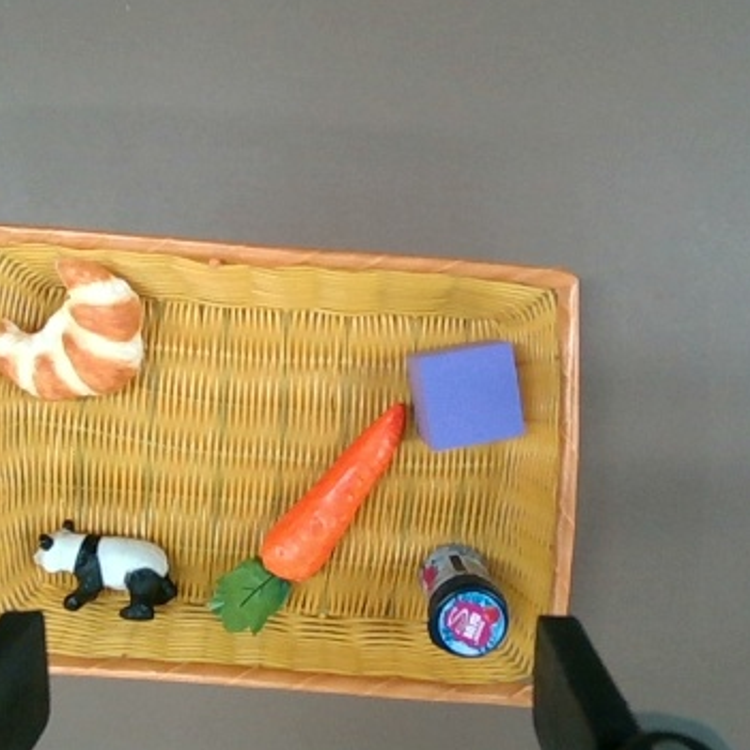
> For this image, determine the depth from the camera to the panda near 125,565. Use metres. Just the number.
0.551
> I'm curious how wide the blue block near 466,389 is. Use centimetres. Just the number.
6.7
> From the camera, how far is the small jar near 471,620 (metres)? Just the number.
0.501
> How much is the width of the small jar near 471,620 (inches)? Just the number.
1.7
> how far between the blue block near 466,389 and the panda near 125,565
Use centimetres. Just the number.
25.4
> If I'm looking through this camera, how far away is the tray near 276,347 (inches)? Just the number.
22.8
